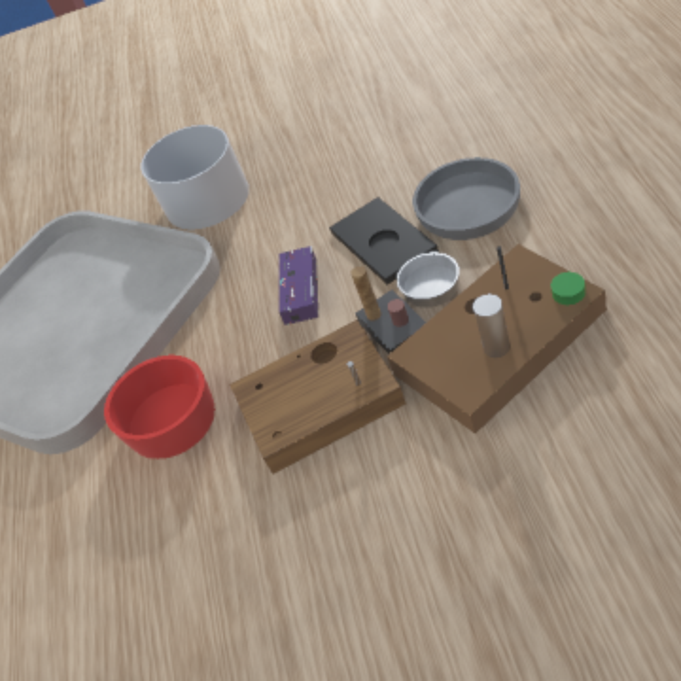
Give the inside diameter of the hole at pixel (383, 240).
About 3.2 cm
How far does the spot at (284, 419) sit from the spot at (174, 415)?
About 12.3 cm
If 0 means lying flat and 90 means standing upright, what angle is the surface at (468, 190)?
About 0 degrees
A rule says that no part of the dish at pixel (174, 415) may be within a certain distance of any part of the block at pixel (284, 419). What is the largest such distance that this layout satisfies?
About 1.9 cm
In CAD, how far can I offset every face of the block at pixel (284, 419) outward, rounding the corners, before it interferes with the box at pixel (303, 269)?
About 5.0 cm
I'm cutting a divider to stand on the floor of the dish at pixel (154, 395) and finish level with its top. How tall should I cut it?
About 3.3 cm
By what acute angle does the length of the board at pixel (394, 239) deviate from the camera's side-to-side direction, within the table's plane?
About 58 degrees
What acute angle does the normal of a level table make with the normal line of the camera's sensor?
About 44 degrees
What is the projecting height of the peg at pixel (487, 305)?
About 5.4 cm
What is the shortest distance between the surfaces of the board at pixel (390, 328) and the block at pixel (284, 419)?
About 0.6 cm
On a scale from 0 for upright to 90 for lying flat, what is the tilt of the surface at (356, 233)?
About 89 degrees
